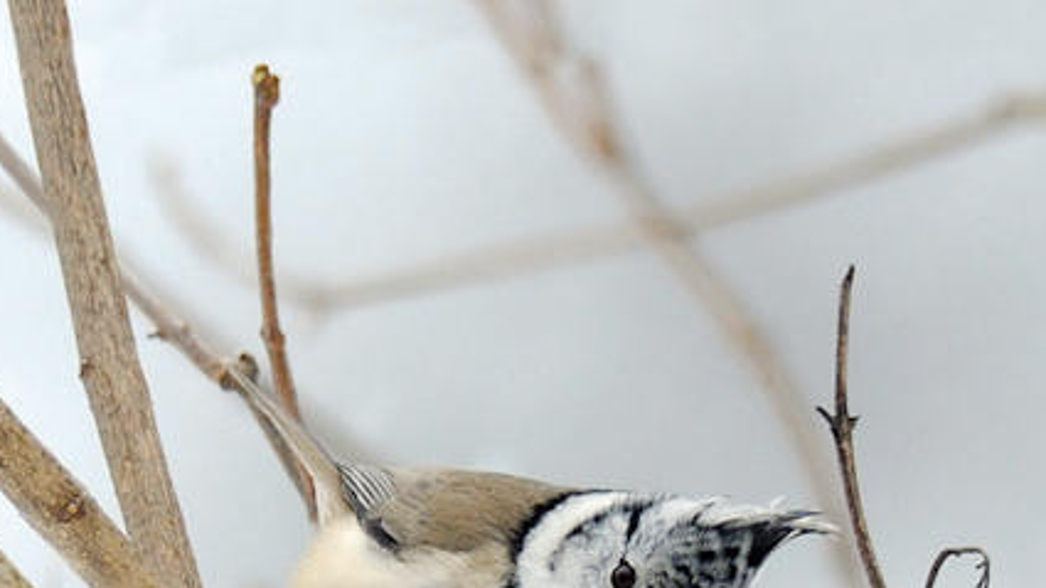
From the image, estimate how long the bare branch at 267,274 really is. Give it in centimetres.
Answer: 5.8 centimetres
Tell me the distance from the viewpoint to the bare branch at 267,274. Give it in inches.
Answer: 13.0 inches
